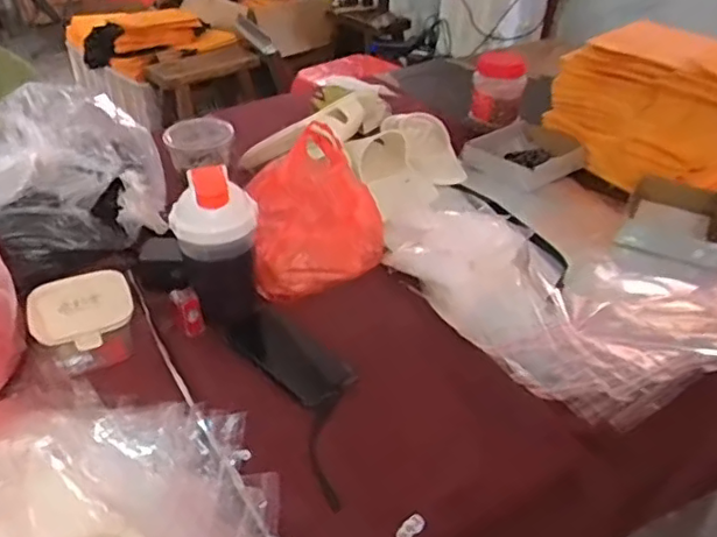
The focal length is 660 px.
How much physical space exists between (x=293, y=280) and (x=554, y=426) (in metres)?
0.379

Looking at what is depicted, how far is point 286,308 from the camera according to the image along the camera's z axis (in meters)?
0.882

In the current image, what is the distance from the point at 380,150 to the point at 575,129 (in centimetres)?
37.4

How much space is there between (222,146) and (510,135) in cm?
59.9

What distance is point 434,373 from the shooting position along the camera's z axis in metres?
0.634

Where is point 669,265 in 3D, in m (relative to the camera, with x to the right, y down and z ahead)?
(0.464, -0.005, 1.009)

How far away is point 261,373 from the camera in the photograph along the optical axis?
0.759 m

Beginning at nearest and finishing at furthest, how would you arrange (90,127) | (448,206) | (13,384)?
(13,384) → (90,127) → (448,206)

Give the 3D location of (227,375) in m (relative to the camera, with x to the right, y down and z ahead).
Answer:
(-0.152, 0.124, 0.768)

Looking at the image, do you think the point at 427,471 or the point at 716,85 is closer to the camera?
the point at 427,471

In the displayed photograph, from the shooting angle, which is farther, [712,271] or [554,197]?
[554,197]

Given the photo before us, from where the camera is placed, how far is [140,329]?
0.812m

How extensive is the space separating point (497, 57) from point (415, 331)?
0.841 m

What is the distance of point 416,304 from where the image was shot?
0.863 metres

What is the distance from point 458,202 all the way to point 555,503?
1.885 ft

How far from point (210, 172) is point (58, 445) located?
1.089 ft

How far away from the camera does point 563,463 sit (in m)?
0.661

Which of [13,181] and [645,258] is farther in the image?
[645,258]

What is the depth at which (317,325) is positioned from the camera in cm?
80.5

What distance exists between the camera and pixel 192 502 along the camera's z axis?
57.1 centimetres

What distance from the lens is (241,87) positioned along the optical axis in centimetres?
273.4

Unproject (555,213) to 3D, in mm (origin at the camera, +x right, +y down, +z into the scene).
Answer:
(332, -93, 1133)

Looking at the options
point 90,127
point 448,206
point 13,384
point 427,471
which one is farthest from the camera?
point 448,206
